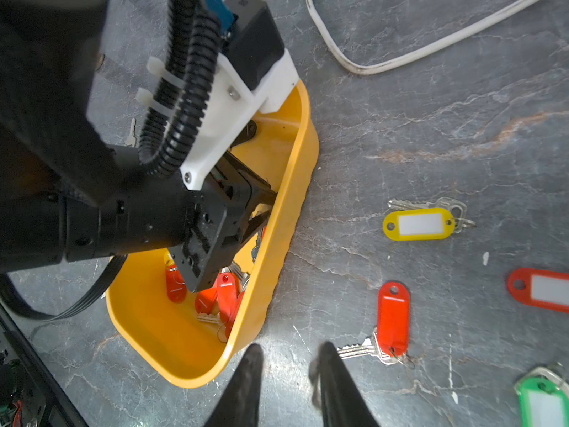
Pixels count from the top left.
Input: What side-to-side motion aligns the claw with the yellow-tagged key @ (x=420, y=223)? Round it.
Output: right: 10 cm
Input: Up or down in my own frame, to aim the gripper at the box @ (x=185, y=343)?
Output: down
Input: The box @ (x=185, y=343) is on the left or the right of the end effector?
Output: left
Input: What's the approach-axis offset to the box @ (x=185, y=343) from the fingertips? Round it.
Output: approx. 8 cm
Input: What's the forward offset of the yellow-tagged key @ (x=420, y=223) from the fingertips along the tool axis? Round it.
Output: approx. 10 cm
